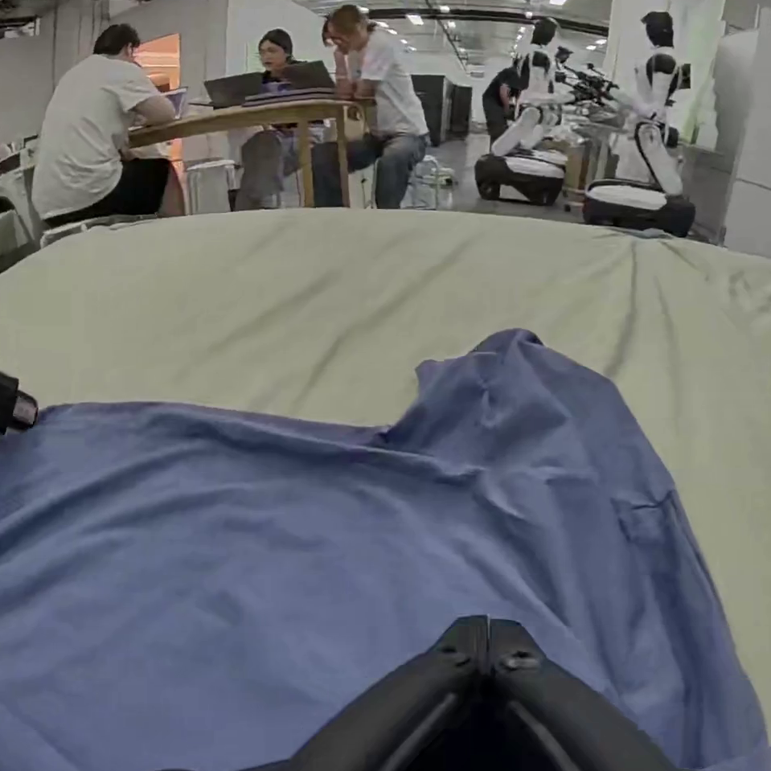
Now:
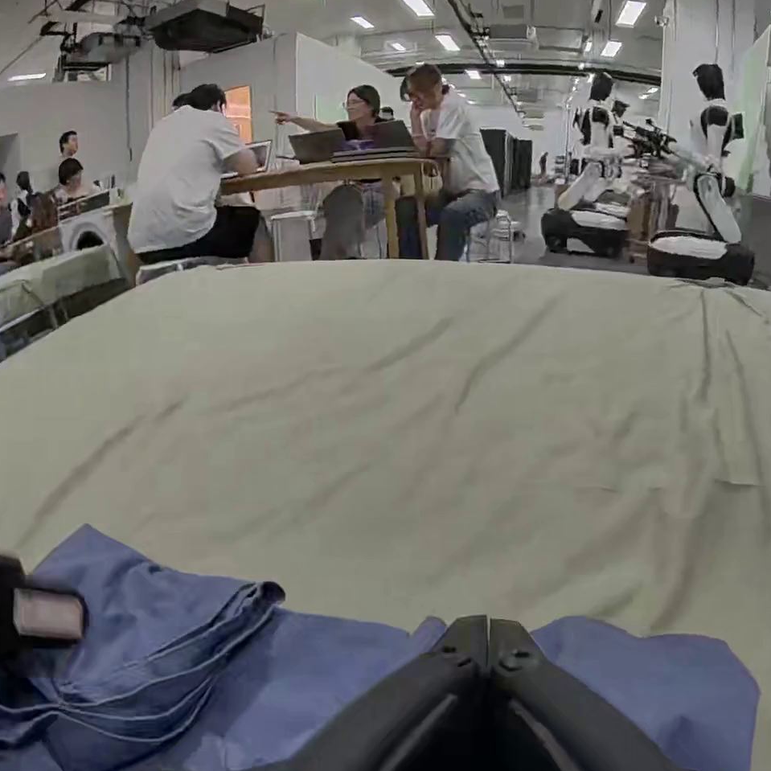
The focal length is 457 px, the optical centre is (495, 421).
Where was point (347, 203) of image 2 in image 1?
[265, 149]
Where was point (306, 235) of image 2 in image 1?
[225, 186]
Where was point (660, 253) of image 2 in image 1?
[597, 202]
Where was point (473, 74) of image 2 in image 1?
[415, 19]
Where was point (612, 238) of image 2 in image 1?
[547, 186]
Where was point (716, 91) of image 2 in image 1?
[665, 39]
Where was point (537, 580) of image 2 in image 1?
[361, 657]
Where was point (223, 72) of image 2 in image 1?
[153, 20]
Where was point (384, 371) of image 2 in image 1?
[235, 345]
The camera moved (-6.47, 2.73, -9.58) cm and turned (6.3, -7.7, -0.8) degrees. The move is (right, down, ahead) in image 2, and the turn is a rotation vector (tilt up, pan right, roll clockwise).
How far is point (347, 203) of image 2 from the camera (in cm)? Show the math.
Same point in image 1: (265, 149)
Lens distortion: too large to triangulate
Depth ≈ 224.5 cm
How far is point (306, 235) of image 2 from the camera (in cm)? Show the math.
Same point in image 1: (225, 186)
Lens distortion: too large to triangulate
Depth ≈ 262.4 cm
